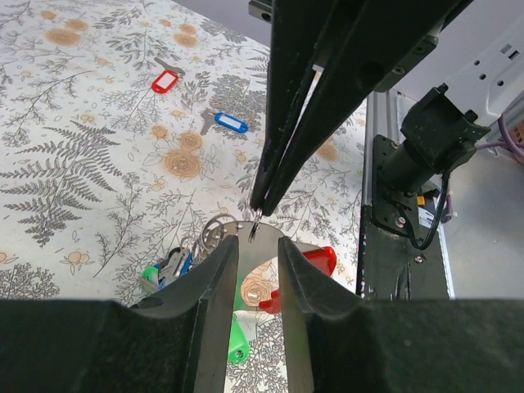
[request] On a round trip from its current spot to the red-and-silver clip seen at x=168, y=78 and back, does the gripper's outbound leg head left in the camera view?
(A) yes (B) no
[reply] A
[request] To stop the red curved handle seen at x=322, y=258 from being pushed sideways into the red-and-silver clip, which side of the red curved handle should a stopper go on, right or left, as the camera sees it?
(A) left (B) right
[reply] A
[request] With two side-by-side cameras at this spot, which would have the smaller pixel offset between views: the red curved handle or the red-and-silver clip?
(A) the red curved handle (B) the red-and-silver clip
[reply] B
